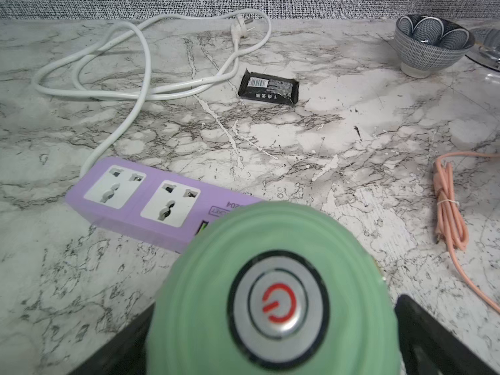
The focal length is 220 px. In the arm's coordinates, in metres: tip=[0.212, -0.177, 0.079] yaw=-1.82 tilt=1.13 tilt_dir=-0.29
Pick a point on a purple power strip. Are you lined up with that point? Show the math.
Purple power strip: pixel (216, 201)
Going straight down, the gripper lands at: (279, 305)
Error right in the picture ≈ -0.044 m
Error up in the picture ≈ 0.073 m
Picture right, in the arm's axes = (cos(yaw), sin(yaw)) = (cos(-1.82), sin(-1.82)) = (-0.247, -0.969)
Picture up, in the arm's axes = (-sin(yaw), cos(yaw)) = (0.969, -0.247)
Move = error right · picture right + error up · picture up = -0.044 · (-0.247, -0.969) + 0.073 · (0.969, -0.247) = (0.082, 0.025) m
Target = tip + move = (0.212, -0.177) + (0.082, 0.025) = (0.294, -0.152) m
Distance to move = √(0.082² + 0.025²) = 0.086 m
Lined up (within 0.02 m)? 0.086 ≥ 0.02, so no
